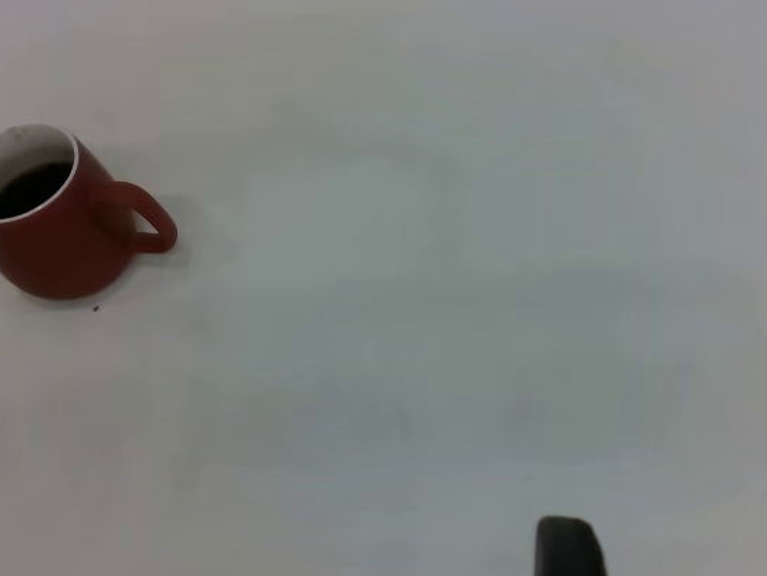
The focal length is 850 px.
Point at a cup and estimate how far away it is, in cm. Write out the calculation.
Location: (59, 232)
Edges: (11, 282), (101, 163)
Apparent size = sqrt((101 - 11)^2 + (282 - 163)^2) = 149 px
True size: about 10.1 cm
Depth = focal length * true size / apparent size = 850 * 10.1 / 149 = 57.6 cm
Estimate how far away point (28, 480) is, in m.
0.52
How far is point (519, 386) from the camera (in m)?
0.54
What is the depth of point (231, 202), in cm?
62.4
